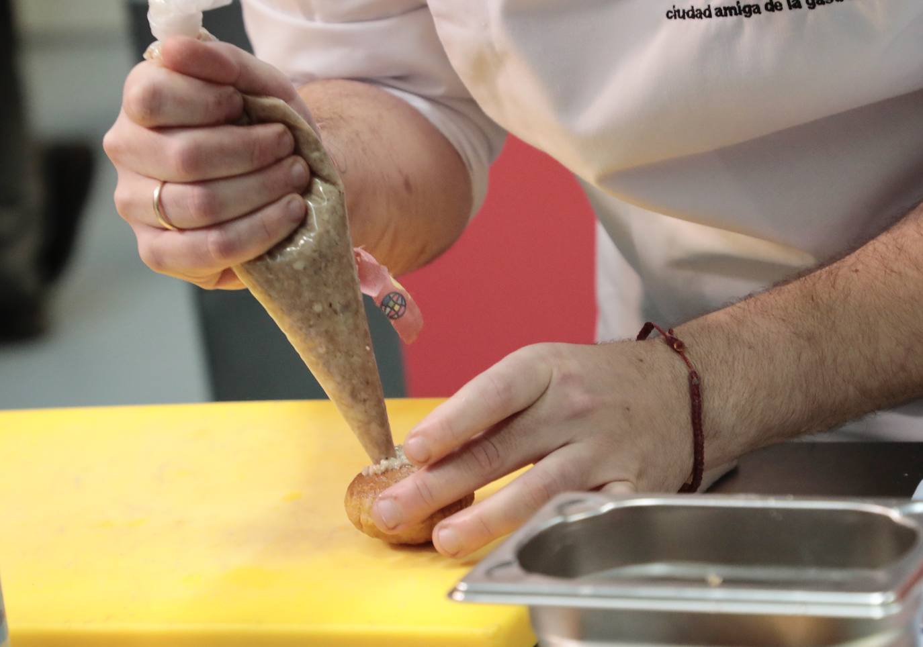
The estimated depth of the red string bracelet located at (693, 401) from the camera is 72.0 cm.
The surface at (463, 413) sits 65.0 cm from the camera.
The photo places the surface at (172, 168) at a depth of 67.9 cm.
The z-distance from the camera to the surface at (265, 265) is 69.1 cm.
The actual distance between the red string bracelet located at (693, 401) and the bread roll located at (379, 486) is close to 14.6 cm.
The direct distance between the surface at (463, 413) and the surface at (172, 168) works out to 16.2 cm.
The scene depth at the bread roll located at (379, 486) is 69.6 cm.
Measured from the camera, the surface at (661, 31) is 76.9 cm away.
